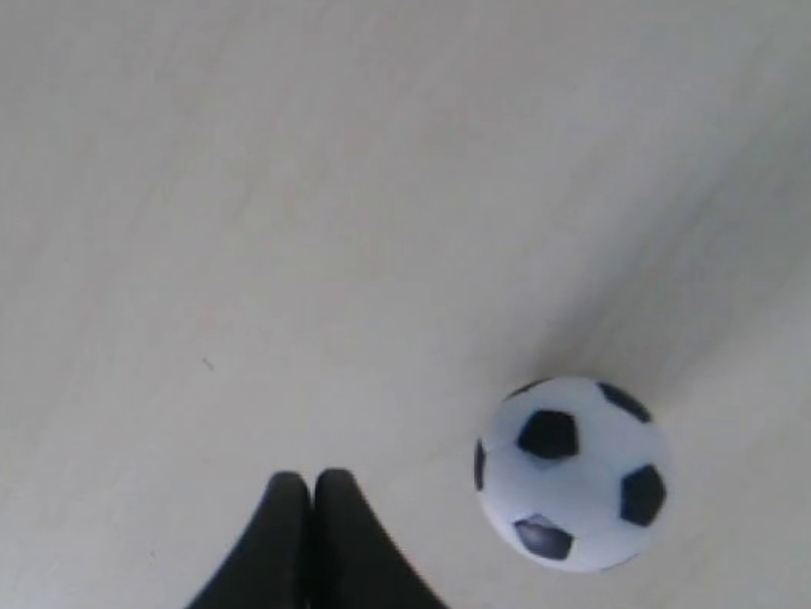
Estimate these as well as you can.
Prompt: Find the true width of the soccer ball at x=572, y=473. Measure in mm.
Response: I'd say 32 mm.

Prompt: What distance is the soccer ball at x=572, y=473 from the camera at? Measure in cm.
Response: Depth: 12.8 cm.

